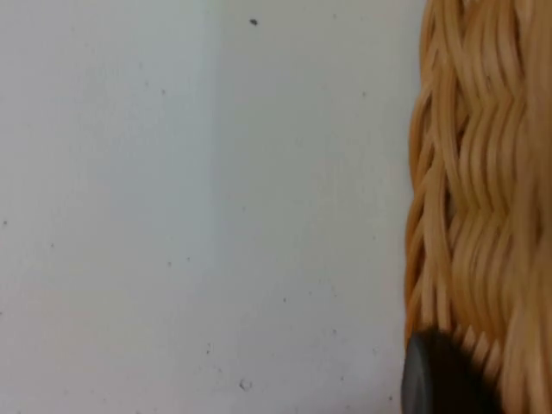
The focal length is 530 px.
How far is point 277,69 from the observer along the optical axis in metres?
0.122

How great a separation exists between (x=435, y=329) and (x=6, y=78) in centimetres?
10.0

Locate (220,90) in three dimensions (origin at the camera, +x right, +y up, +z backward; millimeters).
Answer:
(-13, 28, -117)

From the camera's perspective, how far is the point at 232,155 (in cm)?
11.9

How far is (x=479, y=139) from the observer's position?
0.320 ft

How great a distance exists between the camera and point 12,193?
0.337ft

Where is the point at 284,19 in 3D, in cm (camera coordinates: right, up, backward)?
(0.1, 4.5, -12.2)

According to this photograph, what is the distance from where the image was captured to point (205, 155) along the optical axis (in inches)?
4.58

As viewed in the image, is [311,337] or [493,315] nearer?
[493,315]

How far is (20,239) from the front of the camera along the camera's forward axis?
104 millimetres

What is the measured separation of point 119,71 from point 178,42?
0.014 metres

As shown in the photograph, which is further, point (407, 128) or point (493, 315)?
point (407, 128)

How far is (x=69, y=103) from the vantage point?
0.105m

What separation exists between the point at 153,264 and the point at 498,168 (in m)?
0.071

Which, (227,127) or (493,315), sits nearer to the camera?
(493,315)

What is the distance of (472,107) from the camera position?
0.332 ft

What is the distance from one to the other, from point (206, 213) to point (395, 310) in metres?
0.054

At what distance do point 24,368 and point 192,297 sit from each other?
0.117 feet

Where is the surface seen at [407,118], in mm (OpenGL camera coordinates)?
(32, 24, -131)

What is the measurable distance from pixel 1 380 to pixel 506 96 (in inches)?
4.29

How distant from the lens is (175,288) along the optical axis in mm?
116
